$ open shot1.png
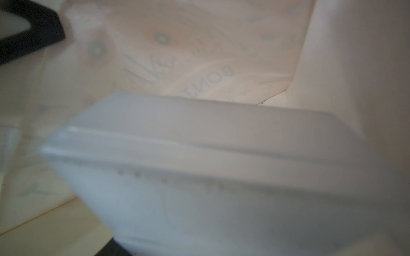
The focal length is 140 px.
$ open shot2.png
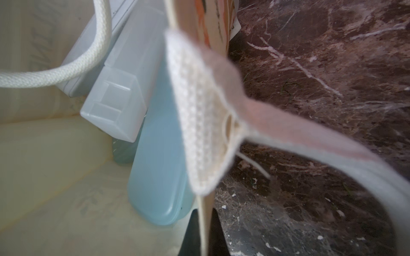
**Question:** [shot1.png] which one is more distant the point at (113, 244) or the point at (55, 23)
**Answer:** point at (55, 23)

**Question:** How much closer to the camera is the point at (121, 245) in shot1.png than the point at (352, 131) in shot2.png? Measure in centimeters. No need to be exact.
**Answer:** 8

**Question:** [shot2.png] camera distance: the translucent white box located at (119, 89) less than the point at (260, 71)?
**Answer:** yes

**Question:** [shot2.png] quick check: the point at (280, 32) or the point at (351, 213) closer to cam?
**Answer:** point at (351, 213)

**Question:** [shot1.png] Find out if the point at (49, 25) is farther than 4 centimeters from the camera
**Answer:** yes

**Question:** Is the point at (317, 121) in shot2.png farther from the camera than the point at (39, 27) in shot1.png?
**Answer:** yes

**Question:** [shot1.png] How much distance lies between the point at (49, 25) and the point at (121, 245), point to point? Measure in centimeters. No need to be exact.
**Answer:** 13

